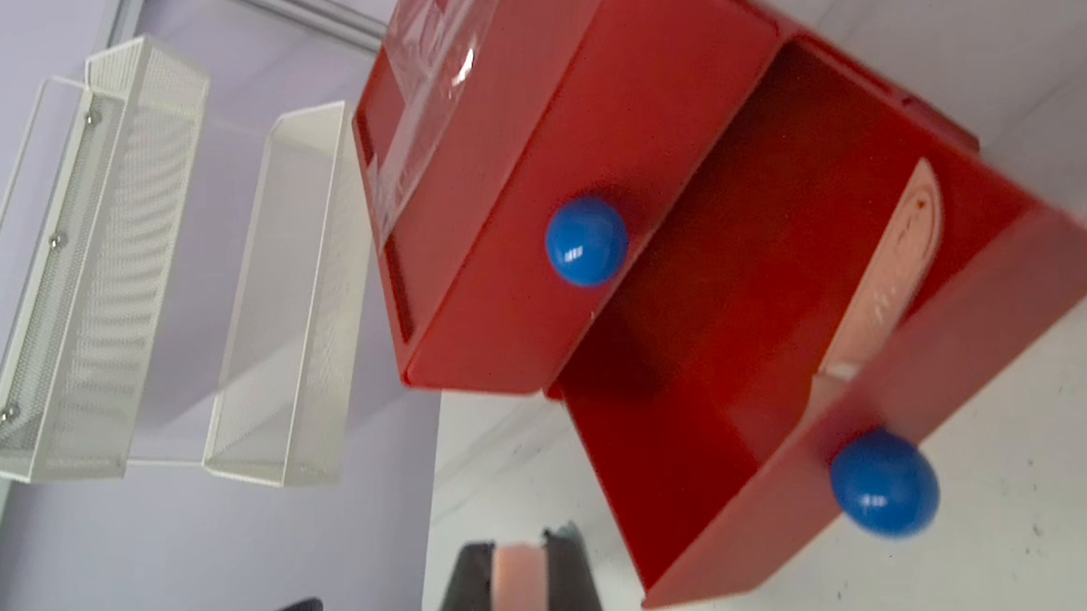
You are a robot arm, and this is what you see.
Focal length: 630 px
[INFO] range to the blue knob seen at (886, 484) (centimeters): 19.4
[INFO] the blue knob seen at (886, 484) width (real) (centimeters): 2.9
